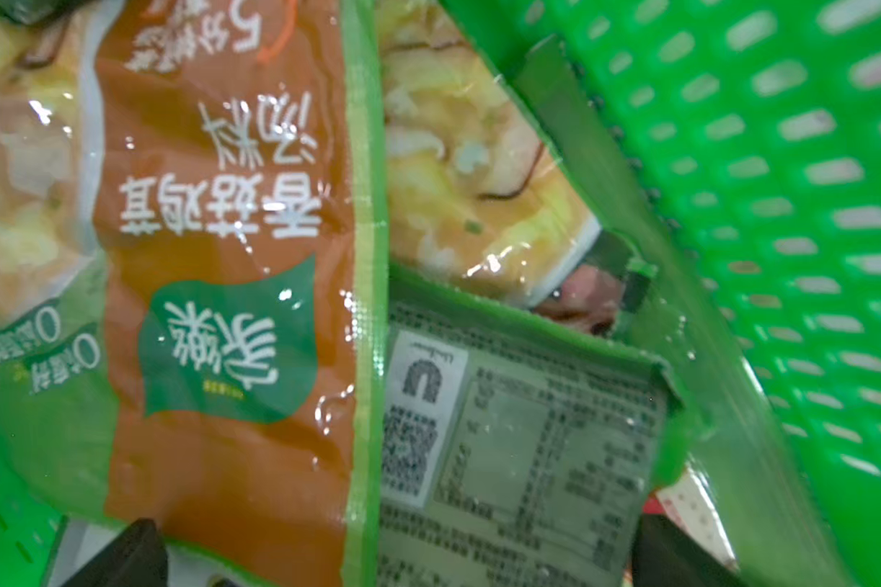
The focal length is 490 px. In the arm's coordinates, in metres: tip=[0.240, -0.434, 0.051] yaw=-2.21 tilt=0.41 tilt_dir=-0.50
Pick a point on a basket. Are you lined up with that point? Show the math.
Basket: pixel (838, 148)
Spot straight below the gripper: (398, 543)
Offset right in the picture ≈ 0.061 m
Offset up in the picture ≈ 0.068 m
Picture right, in the arm's axes = (cos(yaw), sin(yaw)) = (cos(-2.21), sin(-2.21)) = (-0.597, -0.803)
Picture up, in the arm's axes = (-sin(yaw), cos(yaw)) = (0.803, -0.597)
Move = offset right × picture right + offset up × picture up = 0.061 × (-0.597, -0.803) + 0.068 × (0.803, -0.597) = (0.018, -0.090) m
Target = tip + move = (0.240, -0.434) + (0.018, -0.090) = (0.258, -0.524) m
Length of the move = √(0.018² + (-0.090)²) = 0.092 m
Lined up (within 0.02 m)? 0.092 ≥ 0.02, so no
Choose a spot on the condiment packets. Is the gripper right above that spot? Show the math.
Condiment packets: pixel (226, 222)
Spot straight below the gripper: (398, 543)
Offset right in the picture ≈ -0.027 m
Offset up in the picture ≈ 0.058 m
Picture right, in the arm's axes = (cos(yaw), sin(yaw)) = (cos(-2.21), sin(-2.21)) = (-0.597, -0.803)
Picture up, in the arm's axes = (-sin(yaw), cos(yaw)) = (0.803, -0.597)
Move = offset right × picture right + offset up × picture up = -0.027 × (-0.597, -0.803) + 0.058 × (0.803, -0.597) = (0.063, -0.013) m
Target = tip + move = (0.240, -0.434) + (0.063, -0.013) = (0.303, -0.447) m
Length of the move = √(0.063² + (-0.013)²) = 0.064 m
Lined up (within 0.02 m)? 0.064 ≥ 0.02, so no
